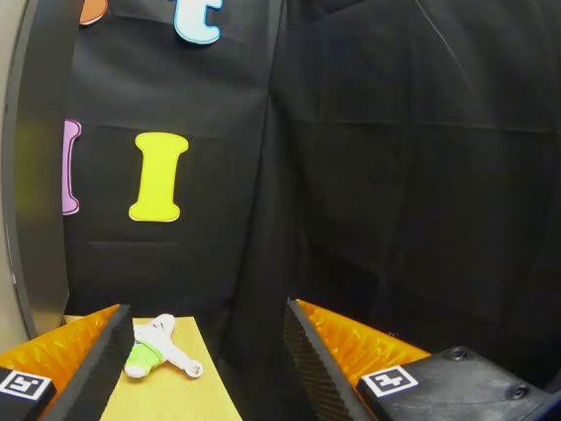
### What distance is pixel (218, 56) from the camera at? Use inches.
36.3 in.

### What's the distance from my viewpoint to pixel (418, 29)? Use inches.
22.2 in.

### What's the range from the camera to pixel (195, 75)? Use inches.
35.4 in.

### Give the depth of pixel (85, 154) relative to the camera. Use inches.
30.4 in.

